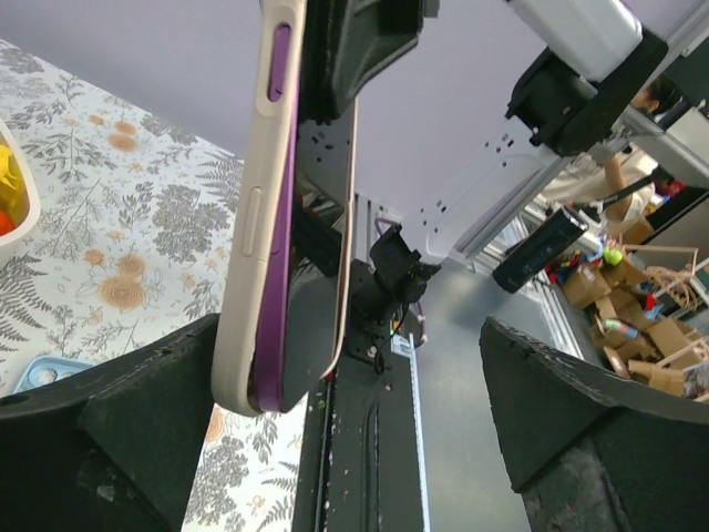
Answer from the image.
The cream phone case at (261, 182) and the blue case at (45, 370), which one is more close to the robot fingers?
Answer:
cream phone case
